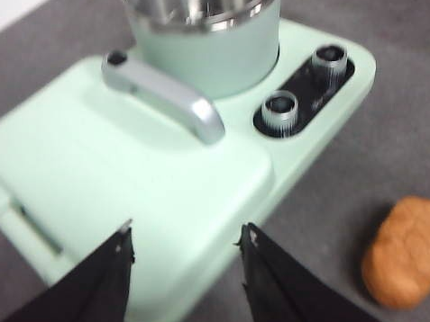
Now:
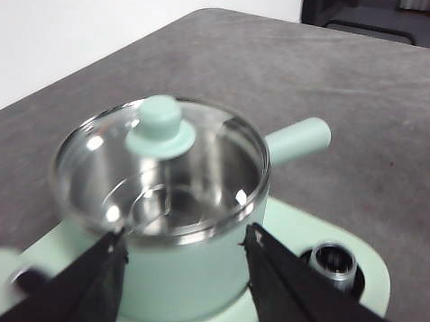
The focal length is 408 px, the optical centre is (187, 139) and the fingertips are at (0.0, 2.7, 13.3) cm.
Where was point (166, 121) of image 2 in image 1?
out of view
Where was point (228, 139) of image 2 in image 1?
out of view
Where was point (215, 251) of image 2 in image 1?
[235, 39]
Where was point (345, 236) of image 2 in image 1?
[347, 42]
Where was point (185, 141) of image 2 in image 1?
out of view
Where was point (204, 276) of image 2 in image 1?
[229, 59]
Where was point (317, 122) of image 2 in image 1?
out of view
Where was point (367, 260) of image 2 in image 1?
[360, 58]
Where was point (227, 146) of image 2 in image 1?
out of view
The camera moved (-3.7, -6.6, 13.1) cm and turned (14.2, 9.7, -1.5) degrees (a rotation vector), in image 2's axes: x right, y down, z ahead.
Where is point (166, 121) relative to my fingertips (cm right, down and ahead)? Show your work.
Same point in image 1: out of view, so can't triangulate
Depth by eye ≈ 27.4 cm
Right of the camera = (x − centre x) × depth ÷ focal length = (166 − 187) × 27.4 ÷ 408 = -1.4 cm
Down from the camera = (y − centre y) × depth ÷ focal length = (121 − 139) × 27.4 ÷ 408 = -1.2 cm
Offset = (right, down, depth) − fingertips = (-1.4, -1.2, 27.4) − (0.0, 2.7, 13.3) = (-1.4, -3.9, 14.1) cm
Is that point where the fingertips would close? no
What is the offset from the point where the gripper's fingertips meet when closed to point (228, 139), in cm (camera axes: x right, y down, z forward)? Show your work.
Same point in image 1: out of view, so can't triangulate
Depth by eye ≈ 34.6 cm
Right of the camera = (x − centre x) × depth ÷ focal length = (228 − 187) × 34.6 ÷ 408 = 3.5 cm
Down from the camera = (y − centre y) × depth ÷ focal length = (139 − 139) × 34.6 ÷ 408 = 0.0 cm
Offset = (right, down, depth) − fingertips = (3.5, 0.0, 34.6) − (0.0, 2.7, 13.3) = (3.5, -2.7, 21.3) cm
Is that point where the fingertips would close? no
